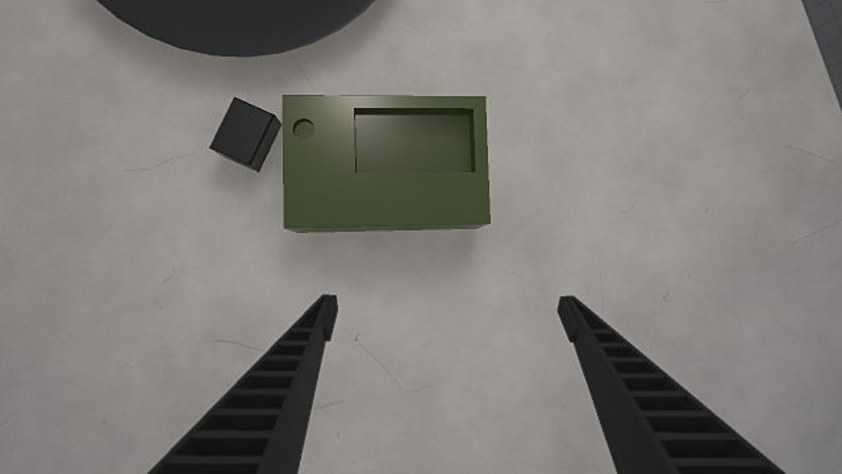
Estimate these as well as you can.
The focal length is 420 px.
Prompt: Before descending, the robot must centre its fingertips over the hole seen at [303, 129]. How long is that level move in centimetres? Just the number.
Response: 10.6

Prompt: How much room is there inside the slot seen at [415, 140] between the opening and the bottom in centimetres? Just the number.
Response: 1.2

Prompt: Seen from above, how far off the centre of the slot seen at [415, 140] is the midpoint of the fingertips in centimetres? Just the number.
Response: 8.0

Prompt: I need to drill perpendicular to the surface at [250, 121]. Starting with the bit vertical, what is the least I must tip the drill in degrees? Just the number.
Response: 0

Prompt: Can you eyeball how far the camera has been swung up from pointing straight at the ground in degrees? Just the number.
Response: 6

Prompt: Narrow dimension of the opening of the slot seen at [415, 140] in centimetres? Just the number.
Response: 3.6

